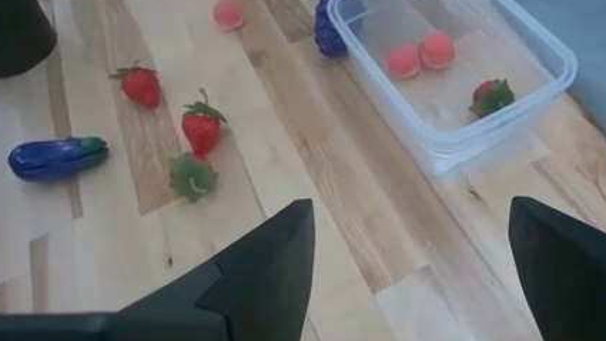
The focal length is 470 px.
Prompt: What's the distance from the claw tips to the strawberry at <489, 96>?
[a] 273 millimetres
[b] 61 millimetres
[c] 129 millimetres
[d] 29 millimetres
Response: a

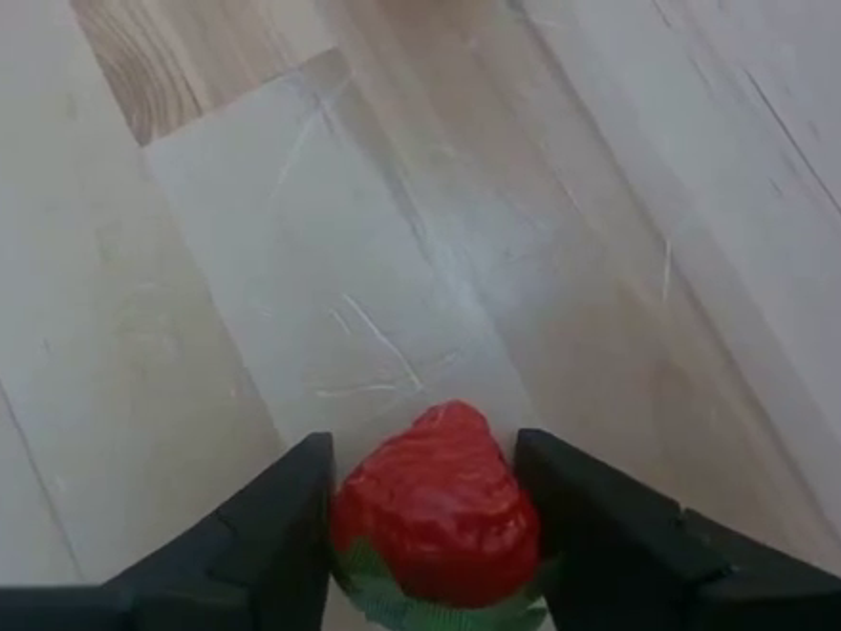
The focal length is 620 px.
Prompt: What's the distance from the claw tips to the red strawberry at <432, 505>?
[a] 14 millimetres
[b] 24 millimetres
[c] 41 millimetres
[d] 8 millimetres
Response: b

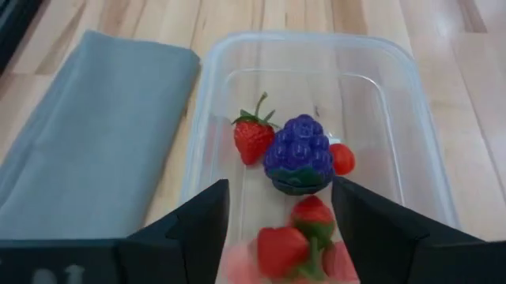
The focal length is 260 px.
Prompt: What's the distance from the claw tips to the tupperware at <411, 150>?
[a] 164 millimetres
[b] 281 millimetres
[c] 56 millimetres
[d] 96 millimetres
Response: a

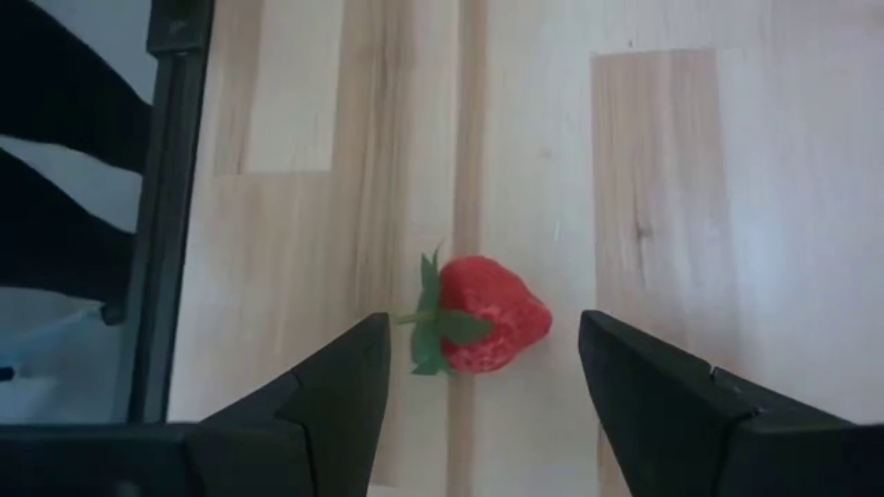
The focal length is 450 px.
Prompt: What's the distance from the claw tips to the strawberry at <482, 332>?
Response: 2 millimetres

